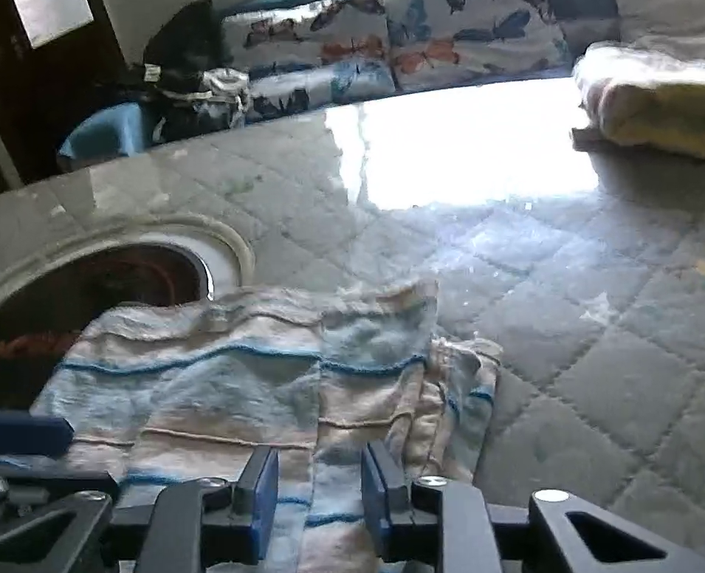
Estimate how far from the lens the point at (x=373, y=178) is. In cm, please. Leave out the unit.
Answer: 41.3
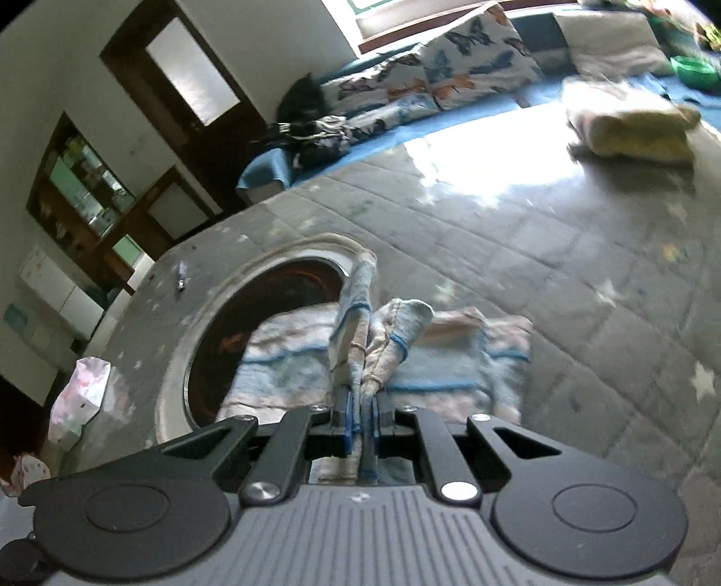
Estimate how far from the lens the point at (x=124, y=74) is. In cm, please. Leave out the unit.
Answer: 158.0
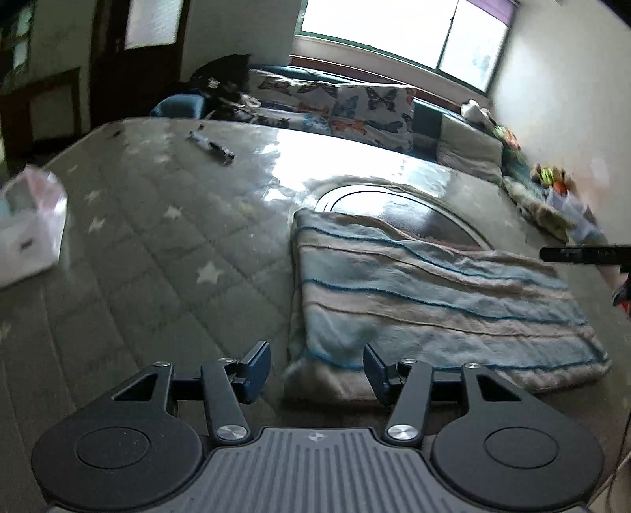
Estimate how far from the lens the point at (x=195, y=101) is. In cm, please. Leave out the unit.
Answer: 113.0
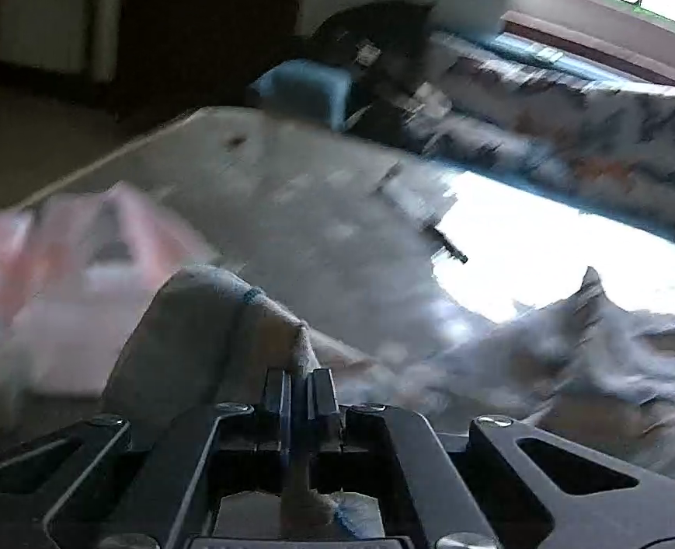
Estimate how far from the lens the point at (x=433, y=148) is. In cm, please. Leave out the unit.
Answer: 171.6
